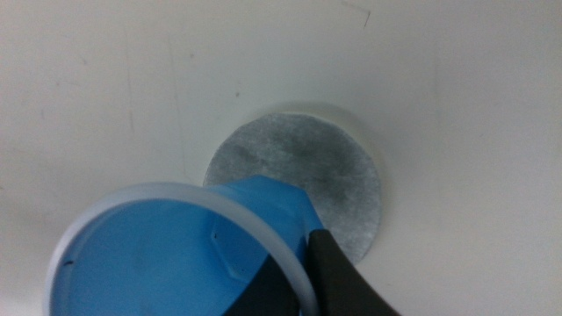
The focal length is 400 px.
[INFO] nearest pick (the surface at (544, 302), the surface at (371, 290)): the surface at (371, 290)
[INFO] range the surface at (544, 302) to the surface at (115, 175): 0.22 m
[INFO] depth at the surface at (242, 95): 0.20 m
[INFO] range to the surface at (266, 50): 0.19 m
[INFO] depth of the surface at (115, 175): 0.21 m
